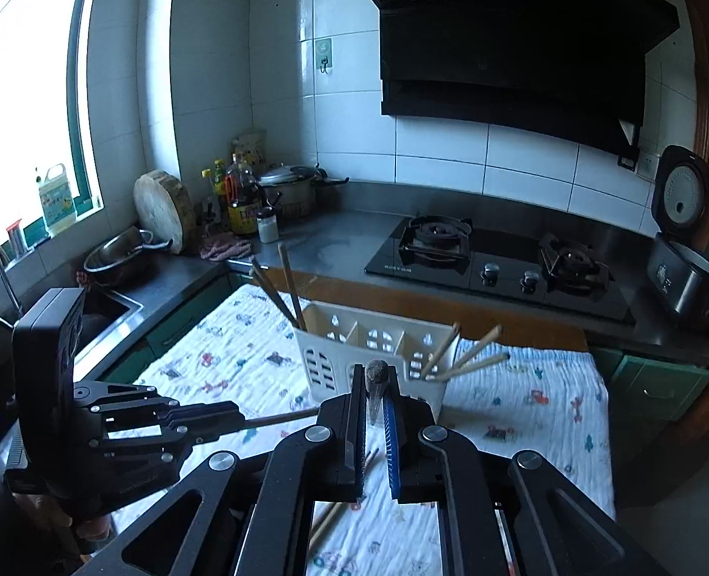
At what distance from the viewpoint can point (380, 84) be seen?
37.01 inches

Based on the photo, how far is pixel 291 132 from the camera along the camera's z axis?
117.2 centimetres

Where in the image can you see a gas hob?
[496, 263]

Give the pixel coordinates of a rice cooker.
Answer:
(686, 268)

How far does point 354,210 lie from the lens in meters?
1.22

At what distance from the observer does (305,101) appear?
107.5cm

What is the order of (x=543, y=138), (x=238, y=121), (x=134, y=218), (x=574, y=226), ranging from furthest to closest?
1. (x=238, y=121)
2. (x=134, y=218)
3. (x=574, y=226)
4. (x=543, y=138)

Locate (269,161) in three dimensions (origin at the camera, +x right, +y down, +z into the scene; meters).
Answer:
(-0.388, -0.575, 1.281)

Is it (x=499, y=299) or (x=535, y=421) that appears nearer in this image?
(x=535, y=421)

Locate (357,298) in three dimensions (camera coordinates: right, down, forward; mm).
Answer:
(7, 23, 674)

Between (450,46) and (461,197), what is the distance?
21.40 inches

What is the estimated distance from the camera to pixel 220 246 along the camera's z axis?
911 mm

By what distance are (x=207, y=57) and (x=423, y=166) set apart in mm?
965

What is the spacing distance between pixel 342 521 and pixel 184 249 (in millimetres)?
982

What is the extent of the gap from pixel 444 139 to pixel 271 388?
3.154ft

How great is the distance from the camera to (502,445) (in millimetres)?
346

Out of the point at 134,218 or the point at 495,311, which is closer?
the point at 495,311

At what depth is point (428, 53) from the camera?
2.432 feet

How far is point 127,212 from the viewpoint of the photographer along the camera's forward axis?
3.196ft
